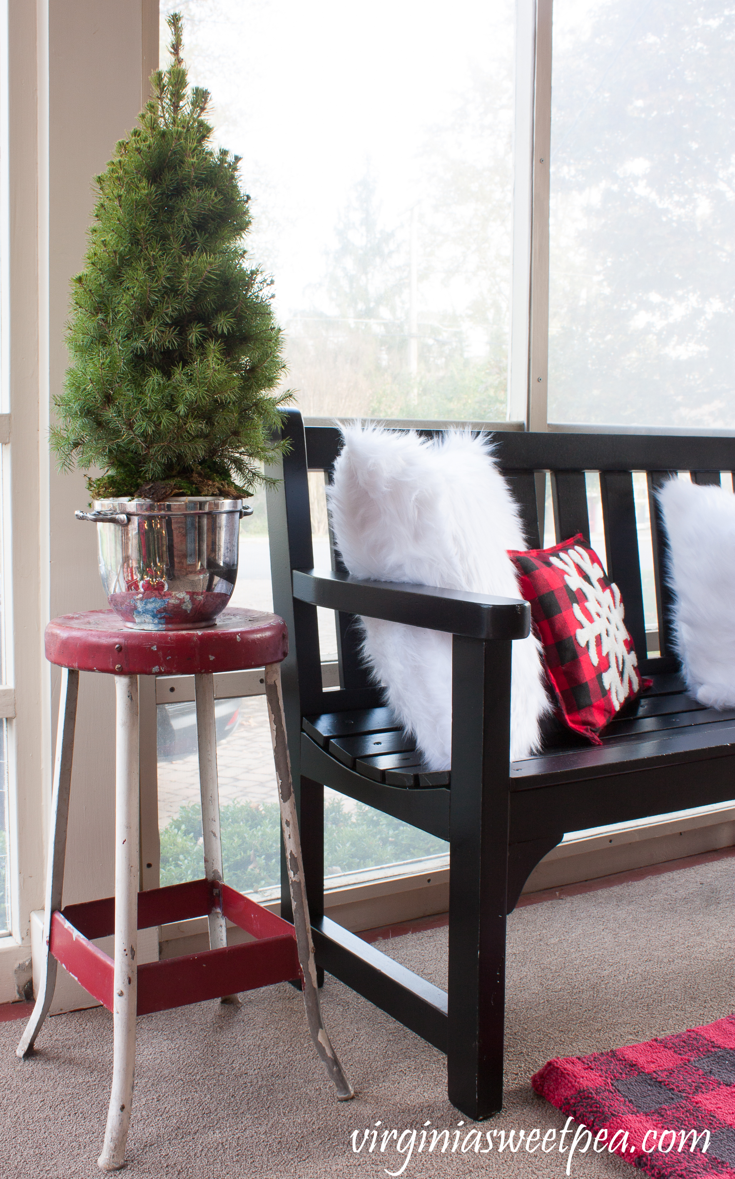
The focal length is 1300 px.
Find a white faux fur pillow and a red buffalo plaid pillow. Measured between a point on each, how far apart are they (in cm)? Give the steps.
White faux fur pillow: pixel (431, 548), depth ~ 168.8 cm
Red buffalo plaid pillow: pixel (579, 632), depth ~ 186.1 cm
Offset across the image ~ 24.8 cm
Depth offset = 186.1 - 168.8 = 17.3 cm
Total distance = sqrt(offset across the image**2 + depth offset**2) = sqrt(24.8**2 + 17.3**2) = 30.2 cm
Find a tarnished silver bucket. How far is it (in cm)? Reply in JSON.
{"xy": [166, 558], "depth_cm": 150.7}
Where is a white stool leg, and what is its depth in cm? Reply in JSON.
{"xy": [123, 920], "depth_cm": 149.8}
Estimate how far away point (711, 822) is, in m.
2.527
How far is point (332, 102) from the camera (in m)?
2.057
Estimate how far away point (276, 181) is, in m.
2.012
